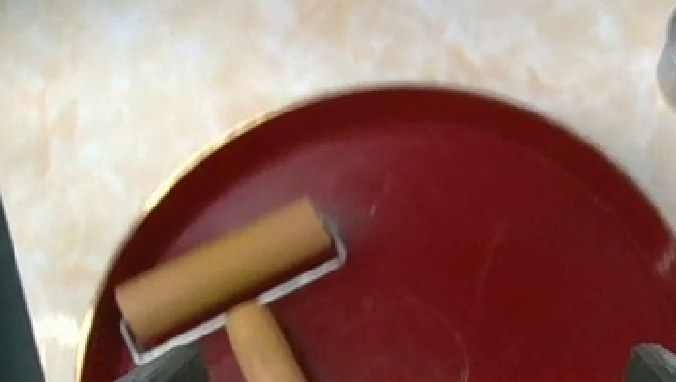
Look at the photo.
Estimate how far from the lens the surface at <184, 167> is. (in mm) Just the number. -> 453
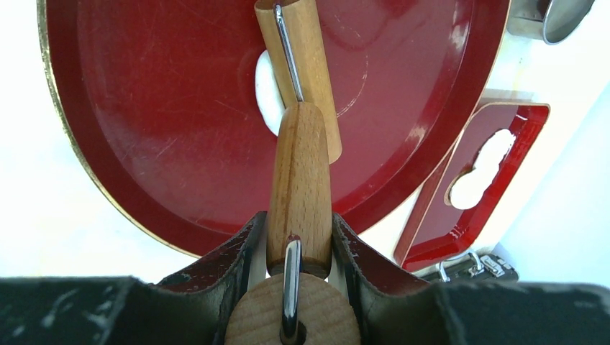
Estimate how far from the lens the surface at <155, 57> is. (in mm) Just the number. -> 160
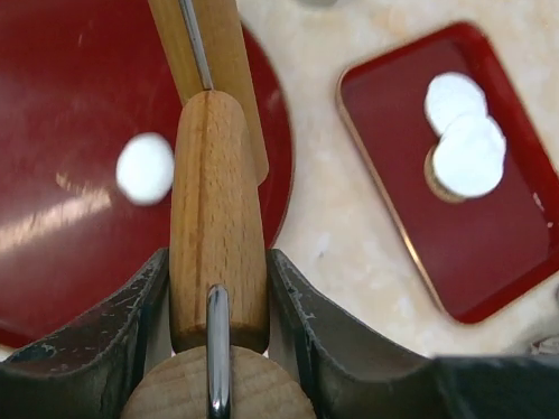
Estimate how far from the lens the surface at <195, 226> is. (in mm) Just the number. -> 121
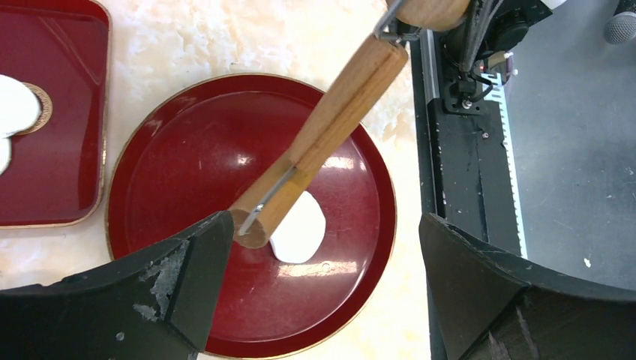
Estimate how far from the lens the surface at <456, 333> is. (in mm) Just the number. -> 106
